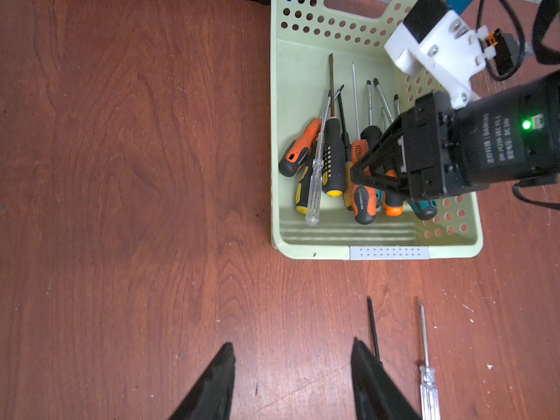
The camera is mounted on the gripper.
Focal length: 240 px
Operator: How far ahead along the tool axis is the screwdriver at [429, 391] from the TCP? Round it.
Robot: 9 cm
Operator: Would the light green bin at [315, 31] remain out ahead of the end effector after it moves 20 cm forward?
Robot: Yes
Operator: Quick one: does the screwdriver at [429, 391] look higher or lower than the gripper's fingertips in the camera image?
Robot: Lower
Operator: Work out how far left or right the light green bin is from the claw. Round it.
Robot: 3 cm right
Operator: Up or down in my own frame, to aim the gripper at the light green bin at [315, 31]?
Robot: Up
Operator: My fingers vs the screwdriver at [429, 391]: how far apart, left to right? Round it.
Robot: 15 cm right
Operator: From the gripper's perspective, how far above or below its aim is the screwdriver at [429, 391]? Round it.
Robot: 21 cm down
